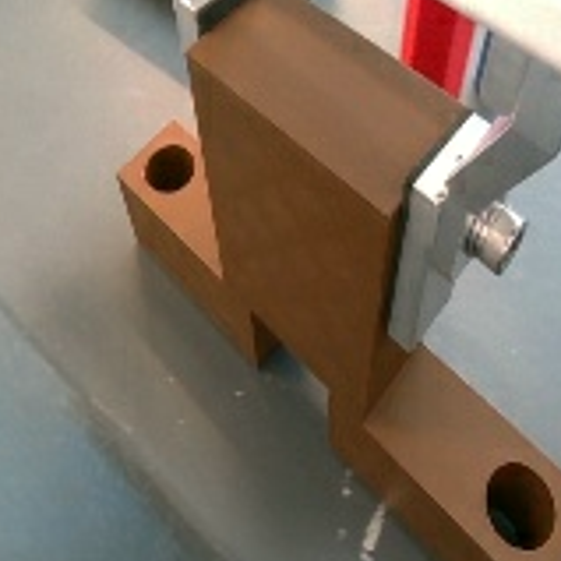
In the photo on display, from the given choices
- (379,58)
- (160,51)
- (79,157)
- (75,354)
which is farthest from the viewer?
(160,51)

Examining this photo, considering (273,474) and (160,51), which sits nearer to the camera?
(273,474)

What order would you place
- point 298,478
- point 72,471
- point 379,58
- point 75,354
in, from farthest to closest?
1. point 75,354
2. point 298,478
3. point 72,471
4. point 379,58

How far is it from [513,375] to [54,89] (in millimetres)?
237

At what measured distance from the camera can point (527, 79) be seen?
90 millimetres

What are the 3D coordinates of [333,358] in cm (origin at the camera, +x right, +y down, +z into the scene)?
(1.5, 1.7, 15.6)

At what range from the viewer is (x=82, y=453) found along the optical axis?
0.175 m

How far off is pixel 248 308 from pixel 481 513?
86mm

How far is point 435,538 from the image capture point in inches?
6.54

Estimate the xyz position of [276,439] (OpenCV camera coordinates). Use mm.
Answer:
(-1, 43, 196)

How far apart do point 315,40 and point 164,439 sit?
0.119 metres

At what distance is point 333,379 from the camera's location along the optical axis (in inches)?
6.45

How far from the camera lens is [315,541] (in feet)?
0.589

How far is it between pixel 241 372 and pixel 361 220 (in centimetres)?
10.6

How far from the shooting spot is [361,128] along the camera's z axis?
119mm

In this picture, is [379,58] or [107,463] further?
[107,463]

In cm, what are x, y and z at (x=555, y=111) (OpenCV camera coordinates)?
(4.5, -2.1, 9.0)

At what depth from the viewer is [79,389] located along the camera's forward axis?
208 millimetres

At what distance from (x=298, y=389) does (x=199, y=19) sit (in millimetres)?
107

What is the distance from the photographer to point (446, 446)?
0.526ft

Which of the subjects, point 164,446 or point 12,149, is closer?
point 164,446

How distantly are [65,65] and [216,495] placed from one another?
19.5 cm

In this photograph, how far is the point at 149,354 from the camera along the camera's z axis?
0.214m
